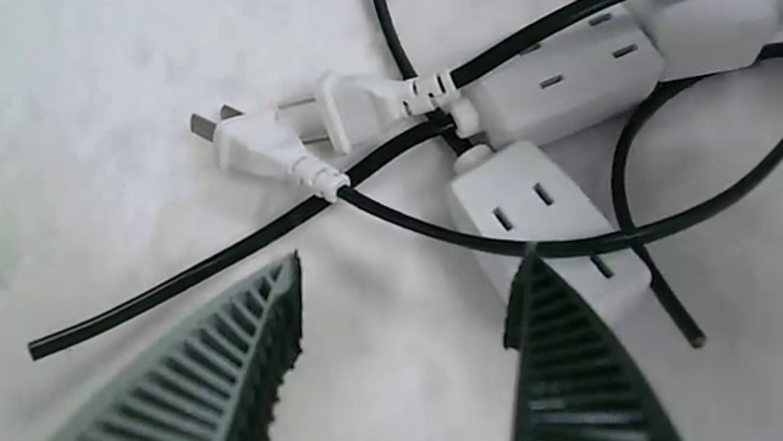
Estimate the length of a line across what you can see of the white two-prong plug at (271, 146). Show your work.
True size ≈ 1.6 cm
Endpoints: (262, 177), (279, 120)
Apparent size = sqrt((279 - 262)^2 + (177 - 120)^2) = 59 px
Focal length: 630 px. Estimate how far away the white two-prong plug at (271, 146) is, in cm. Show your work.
Distance = focal length * true size / apparent size = 630 * 1.6 / 59 = 17.1 cm
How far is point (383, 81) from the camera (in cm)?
16.8
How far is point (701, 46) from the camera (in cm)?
16.0
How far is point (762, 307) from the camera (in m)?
0.148
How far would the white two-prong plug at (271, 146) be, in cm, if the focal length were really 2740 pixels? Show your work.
Distance = focal length * true size / apparent size = 2740 * 1.6 / 59 = 74.3 cm
